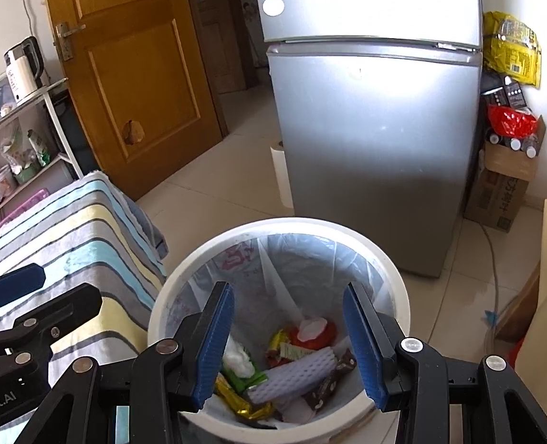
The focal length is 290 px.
Q1. Which of these two is further from the camera: the metal shelf rack at pixel (57, 127), the spot at (95, 301)? Tell me briefly.
A1. The metal shelf rack at pixel (57, 127) is farther.

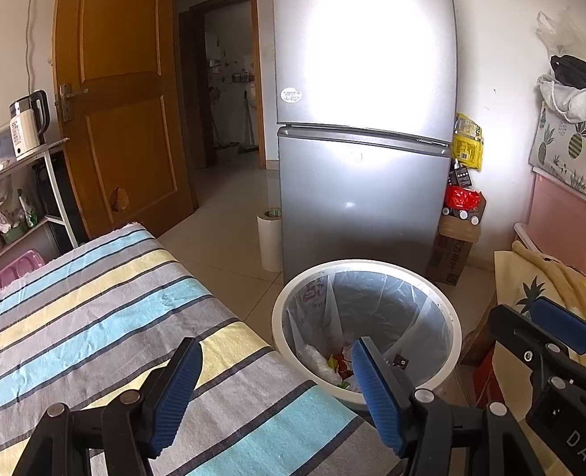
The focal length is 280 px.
Q2. Which of these two is further from the camera: the spot at (142, 333), the spot at (218, 219)? Tell me briefly.
A2. The spot at (218, 219) is farther.

